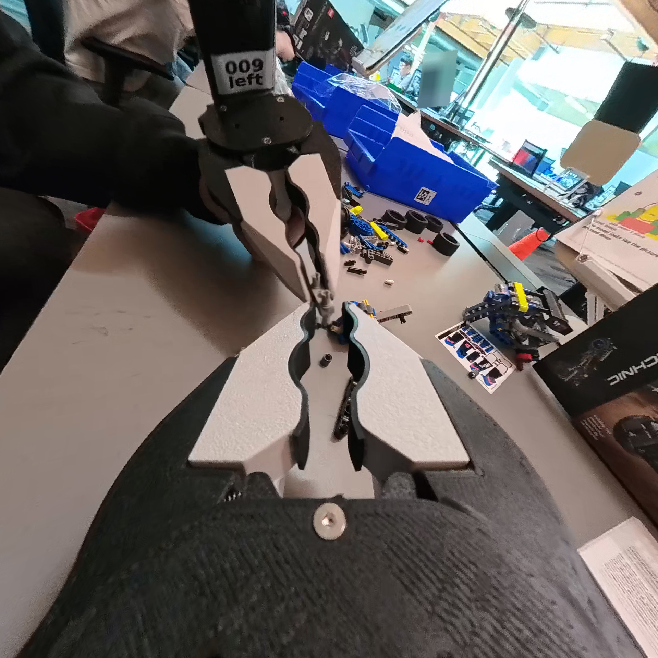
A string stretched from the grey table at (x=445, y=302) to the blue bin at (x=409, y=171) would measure 317 mm.
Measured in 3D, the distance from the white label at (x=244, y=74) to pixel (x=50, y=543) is 263 mm.
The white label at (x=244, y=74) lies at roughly 178 mm from the camera.
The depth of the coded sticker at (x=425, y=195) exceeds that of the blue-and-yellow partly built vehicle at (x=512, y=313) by 261 mm.
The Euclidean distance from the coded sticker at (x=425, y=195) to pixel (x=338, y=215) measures 504 mm.
